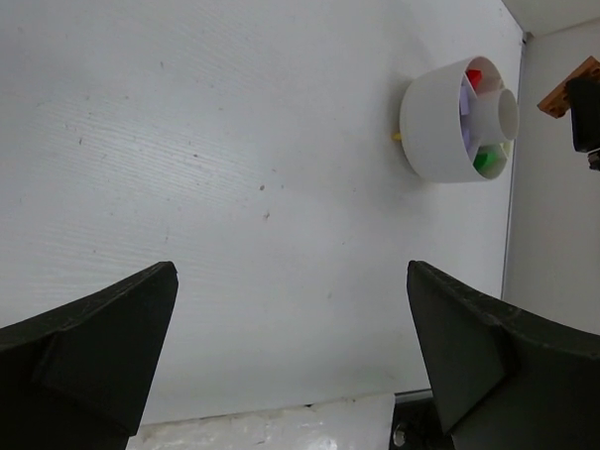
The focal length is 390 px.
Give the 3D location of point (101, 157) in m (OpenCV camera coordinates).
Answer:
(-0.141, -0.048, 0.275)

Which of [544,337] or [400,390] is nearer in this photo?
[544,337]

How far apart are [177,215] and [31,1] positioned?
0.166 meters

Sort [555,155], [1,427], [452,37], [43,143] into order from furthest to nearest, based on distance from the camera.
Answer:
[555,155]
[452,37]
[43,143]
[1,427]

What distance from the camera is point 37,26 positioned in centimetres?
25.0

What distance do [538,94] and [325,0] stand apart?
0.636 meters

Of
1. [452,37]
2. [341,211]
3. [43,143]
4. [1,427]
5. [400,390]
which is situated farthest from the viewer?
[452,37]

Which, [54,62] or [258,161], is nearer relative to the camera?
[54,62]

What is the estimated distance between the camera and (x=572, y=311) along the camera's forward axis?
0.701 meters

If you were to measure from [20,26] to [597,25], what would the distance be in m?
0.975

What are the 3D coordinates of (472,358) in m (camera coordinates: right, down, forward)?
(0.041, 0.032, 0.092)

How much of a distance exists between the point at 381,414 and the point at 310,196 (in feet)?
0.959

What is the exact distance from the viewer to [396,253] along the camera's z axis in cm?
50.2

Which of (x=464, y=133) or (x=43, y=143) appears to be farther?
(x=464, y=133)

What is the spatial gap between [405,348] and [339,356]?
0.128 meters

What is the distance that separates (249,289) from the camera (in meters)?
0.356

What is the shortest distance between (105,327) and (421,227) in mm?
494

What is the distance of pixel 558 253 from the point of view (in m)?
0.737

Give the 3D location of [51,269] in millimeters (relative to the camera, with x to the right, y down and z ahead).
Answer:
(-164, 29, 255)

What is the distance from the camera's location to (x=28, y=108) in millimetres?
247

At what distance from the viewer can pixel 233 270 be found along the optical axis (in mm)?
345

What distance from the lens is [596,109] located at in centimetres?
36.0

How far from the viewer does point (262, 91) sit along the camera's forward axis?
0.364 meters
